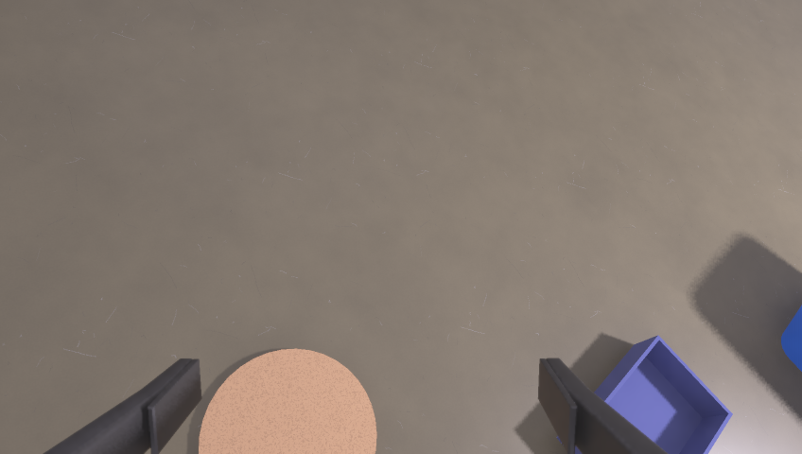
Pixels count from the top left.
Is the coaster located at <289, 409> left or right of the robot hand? left
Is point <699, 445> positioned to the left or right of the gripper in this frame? right
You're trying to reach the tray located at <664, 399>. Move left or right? right
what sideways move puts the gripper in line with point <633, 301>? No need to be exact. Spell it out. seventeen centimetres to the right
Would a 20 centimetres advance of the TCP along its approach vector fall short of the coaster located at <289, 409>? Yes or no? no
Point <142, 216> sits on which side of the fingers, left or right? left
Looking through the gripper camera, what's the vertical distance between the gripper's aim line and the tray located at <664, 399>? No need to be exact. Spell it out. ten centimetres down
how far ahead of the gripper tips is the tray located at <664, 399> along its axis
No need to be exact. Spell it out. eighteen centimetres
